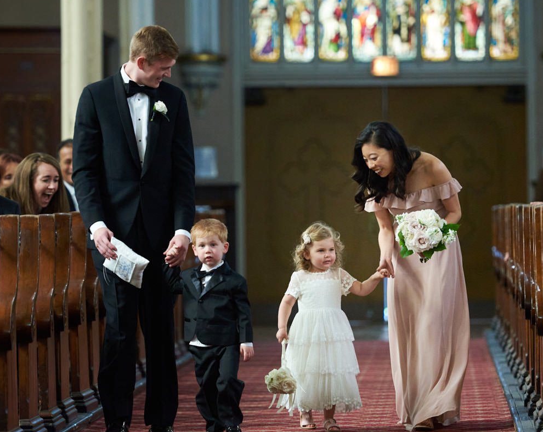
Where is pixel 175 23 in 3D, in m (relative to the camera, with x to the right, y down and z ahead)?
(-1.21, -2.42, 26.98)

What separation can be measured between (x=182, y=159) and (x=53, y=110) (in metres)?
14.5

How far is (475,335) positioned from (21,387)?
13217 millimetres

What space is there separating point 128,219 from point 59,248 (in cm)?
126

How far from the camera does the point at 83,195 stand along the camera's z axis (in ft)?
29.6

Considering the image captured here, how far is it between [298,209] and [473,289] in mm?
2564

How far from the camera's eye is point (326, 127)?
28667 mm

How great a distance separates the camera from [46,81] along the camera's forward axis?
77.7ft

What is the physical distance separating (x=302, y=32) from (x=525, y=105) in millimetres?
3101

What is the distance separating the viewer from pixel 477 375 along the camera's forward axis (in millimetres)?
14475

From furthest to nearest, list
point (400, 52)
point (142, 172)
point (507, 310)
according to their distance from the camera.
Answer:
point (400, 52)
point (507, 310)
point (142, 172)

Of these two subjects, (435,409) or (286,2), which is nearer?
(435,409)

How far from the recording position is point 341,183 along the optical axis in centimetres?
2854

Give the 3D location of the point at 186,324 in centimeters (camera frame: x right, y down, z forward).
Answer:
(-38, 49, 958)

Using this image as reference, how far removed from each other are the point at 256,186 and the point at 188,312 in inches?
754

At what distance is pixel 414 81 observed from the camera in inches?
1083

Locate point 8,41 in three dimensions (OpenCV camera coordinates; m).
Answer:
(-2.89, -1.92, 23.58)

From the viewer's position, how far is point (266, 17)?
27681 mm

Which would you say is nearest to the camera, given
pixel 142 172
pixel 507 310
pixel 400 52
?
pixel 142 172

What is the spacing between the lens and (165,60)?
899 centimetres

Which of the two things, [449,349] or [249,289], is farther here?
[249,289]

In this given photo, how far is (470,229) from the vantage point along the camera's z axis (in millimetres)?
28278

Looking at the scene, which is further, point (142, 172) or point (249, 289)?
point (249, 289)
